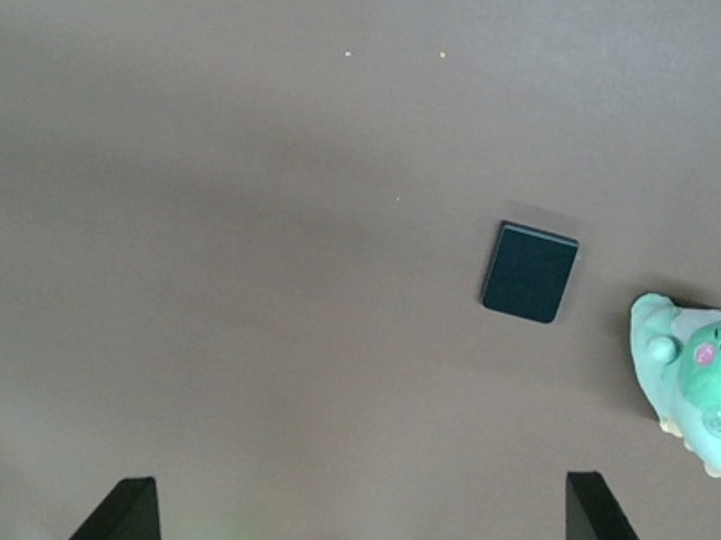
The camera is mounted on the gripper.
what is distance between the spot at (138, 267) and the spot at (342, 138)
Use cm.
Answer: 24.0 centimetres.
distance from camera to the spot at (285, 83) (cm)?
Answer: 62.1 centimetres.
Estimate how far from the lens the spot at (138, 267) is. Use cm.
Answer: 69.3 centimetres.
